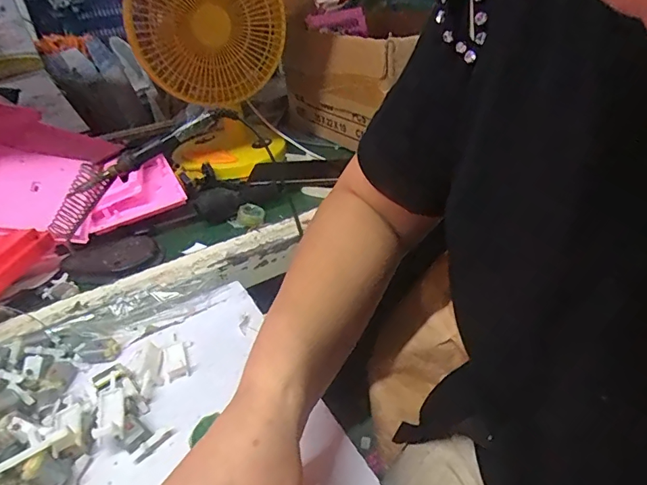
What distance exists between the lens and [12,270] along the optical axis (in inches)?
18.74

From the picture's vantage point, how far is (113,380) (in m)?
0.378

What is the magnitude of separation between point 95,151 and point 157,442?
71.1 centimetres

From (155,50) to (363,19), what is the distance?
0.461 meters

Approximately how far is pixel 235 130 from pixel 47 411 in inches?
22.37

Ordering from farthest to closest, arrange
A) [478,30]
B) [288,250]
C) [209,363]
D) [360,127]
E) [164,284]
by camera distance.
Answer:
[360,127] > [288,250] > [164,284] > [209,363] > [478,30]

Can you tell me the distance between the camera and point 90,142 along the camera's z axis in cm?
87.2

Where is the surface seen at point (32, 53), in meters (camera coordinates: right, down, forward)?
(-1.129, -0.735, 1.778)

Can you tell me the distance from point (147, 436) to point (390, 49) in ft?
1.772

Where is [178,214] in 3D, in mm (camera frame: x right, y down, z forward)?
(-197, -38, 625)

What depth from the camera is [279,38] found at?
0.689m

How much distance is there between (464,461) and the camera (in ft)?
1.212

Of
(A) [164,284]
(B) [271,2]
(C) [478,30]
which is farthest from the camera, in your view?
(B) [271,2]

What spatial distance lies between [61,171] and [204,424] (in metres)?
0.430

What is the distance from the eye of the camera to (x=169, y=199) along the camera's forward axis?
2.168 ft

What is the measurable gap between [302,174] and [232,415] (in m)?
0.544

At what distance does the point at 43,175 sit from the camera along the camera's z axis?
0.584 m

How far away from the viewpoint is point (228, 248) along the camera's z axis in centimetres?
53.0

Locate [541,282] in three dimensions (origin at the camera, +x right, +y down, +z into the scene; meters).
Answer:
(0.220, 0.041, 0.458)

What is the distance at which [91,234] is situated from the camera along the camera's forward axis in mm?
580

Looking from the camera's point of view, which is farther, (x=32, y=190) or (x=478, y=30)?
(x=32, y=190)

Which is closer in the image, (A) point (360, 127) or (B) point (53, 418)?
(B) point (53, 418)

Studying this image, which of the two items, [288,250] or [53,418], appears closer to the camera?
[53,418]
